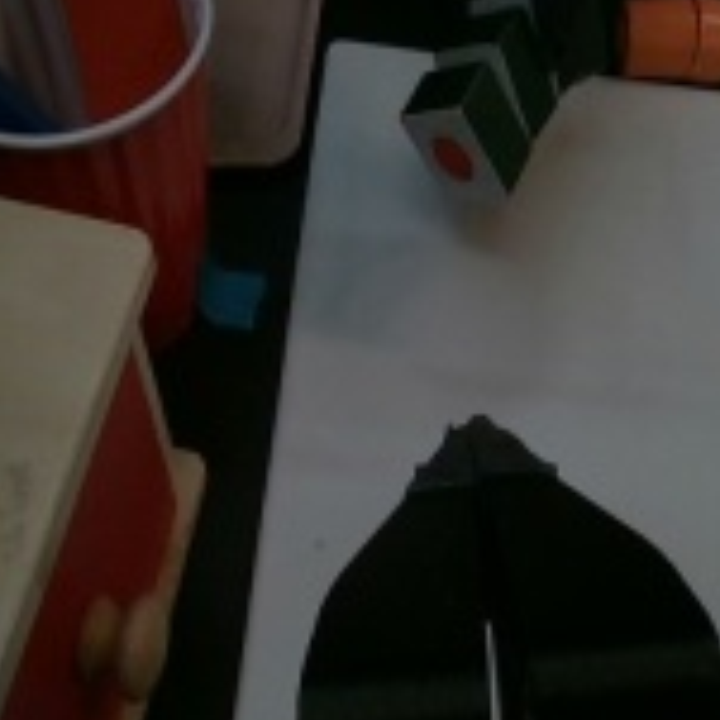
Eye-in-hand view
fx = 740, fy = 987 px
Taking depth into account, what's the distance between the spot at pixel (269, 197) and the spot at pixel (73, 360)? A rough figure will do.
18 cm
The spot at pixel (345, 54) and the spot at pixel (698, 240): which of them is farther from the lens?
the spot at pixel (345, 54)
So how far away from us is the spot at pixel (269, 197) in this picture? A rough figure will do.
37 cm
